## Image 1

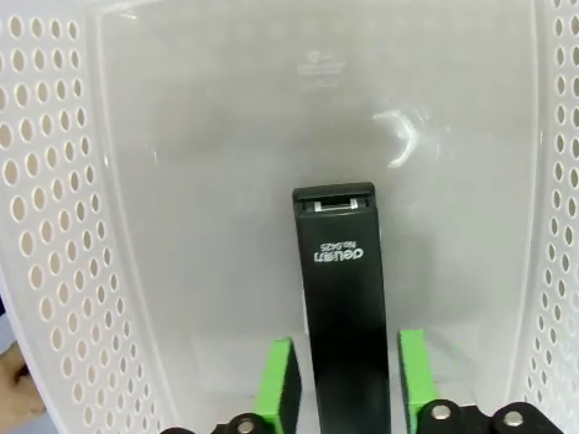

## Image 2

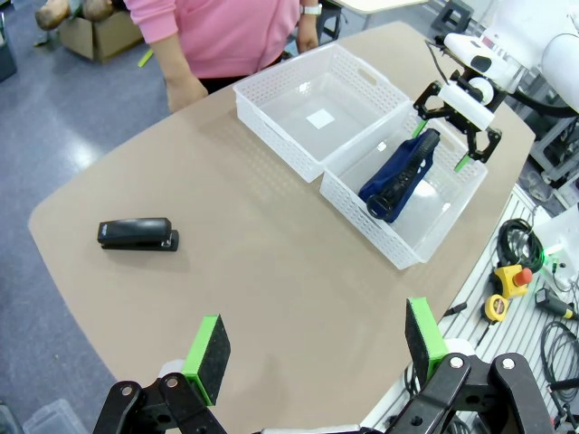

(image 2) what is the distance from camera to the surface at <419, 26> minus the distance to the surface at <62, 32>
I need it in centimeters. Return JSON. {"answer_cm": 113.4}
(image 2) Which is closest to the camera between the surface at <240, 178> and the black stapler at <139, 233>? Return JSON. {"answer": "black stapler at <139, 233>"}
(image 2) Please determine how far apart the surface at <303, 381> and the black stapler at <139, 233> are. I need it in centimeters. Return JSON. {"answer_cm": 30.3}
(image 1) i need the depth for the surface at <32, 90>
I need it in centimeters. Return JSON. {"answer_cm": 13.2}
